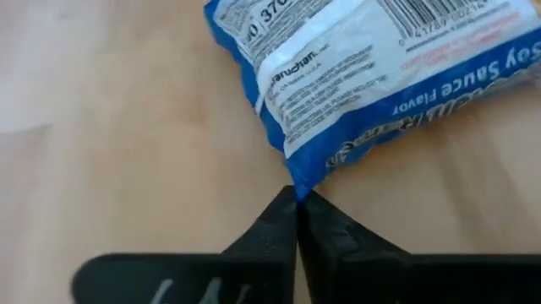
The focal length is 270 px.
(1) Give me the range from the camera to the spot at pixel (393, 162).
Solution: 11.1 cm
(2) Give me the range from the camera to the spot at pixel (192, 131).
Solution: 13.5 cm
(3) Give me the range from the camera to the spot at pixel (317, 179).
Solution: 9.4 cm
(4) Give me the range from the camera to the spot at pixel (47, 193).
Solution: 13.6 cm
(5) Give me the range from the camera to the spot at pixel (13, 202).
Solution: 13.7 cm
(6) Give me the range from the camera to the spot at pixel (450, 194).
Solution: 10.2 cm
